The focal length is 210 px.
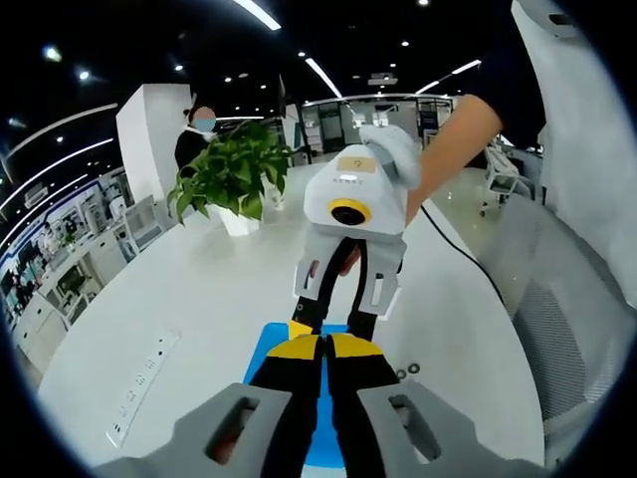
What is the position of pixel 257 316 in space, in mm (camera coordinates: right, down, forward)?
(-112, 132, 334)

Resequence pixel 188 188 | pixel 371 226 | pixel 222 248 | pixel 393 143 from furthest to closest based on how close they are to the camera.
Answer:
pixel 222 248 → pixel 188 188 → pixel 371 226 → pixel 393 143

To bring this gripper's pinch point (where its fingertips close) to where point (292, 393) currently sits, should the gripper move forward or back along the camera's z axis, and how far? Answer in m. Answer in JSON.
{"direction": "back", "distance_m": 0.061}

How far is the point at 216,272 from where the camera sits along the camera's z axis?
47.2 cm

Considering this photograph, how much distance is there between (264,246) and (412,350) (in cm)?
44.0

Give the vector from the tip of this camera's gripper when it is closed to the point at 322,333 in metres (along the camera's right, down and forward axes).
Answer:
(-0.003, 0.052, 0.117)

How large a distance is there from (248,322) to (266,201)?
68.3cm

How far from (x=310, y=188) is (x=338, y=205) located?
0.075 feet

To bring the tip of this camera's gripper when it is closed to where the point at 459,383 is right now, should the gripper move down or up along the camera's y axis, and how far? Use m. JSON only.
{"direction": "down", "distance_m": 0.115}

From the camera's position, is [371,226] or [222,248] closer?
[371,226]

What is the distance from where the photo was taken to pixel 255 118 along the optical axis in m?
4.920

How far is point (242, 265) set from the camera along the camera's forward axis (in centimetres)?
48.3

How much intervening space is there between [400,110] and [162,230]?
238.47 inches

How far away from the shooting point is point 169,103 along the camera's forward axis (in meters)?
2.036

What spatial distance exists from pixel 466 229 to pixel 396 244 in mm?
2451

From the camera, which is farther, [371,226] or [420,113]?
[420,113]

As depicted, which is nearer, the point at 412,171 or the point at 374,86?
the point at 412,171

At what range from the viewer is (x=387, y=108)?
15.814 feet

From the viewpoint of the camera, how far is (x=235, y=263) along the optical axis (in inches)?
19.51

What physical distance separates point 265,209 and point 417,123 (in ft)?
19.237

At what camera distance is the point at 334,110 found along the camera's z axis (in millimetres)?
5052

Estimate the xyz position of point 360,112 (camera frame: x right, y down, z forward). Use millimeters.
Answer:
(1062, -3534, 4995)

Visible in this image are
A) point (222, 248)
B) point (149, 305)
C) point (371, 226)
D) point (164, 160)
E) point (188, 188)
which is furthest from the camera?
point (164, 160)

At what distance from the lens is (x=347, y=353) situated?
86 mm

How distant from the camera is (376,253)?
0.544ft

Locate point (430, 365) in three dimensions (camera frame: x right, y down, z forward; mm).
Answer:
(136, 159, 204)

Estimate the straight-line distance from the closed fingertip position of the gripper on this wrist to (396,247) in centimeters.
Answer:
9.1
